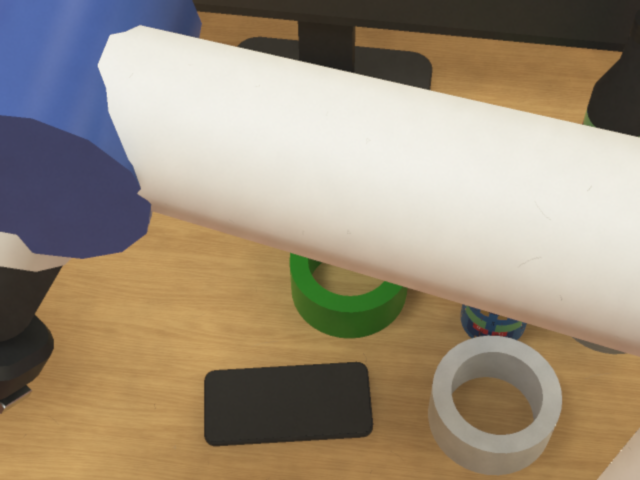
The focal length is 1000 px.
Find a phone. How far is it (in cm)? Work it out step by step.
Position in the image: (287, 404)
Edges: (204, 408), (370, 399)
Apparent span = sqrt((370 - 204)^2 + (408 - 399)^2) = 166 px
Real span: about 14.5 cm
Depth = focal length * real span / apparent span = 1000 * 14.5 / 166 = 87.3 cm
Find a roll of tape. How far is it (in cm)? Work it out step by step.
Position in the image: (511, 370)
Edges: (471, 470), (515, 340)
Apparent span = sqrt((515 - 471)^2 + (470 - 340)^2) = 137 px
Real span: about 11.7 cm
Depth = focal length * real span / apparent span = 1000 * 11.7 / 137 = 85.4 cm
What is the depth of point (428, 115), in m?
0.341
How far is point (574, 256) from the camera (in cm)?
31.5
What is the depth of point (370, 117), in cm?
34.4
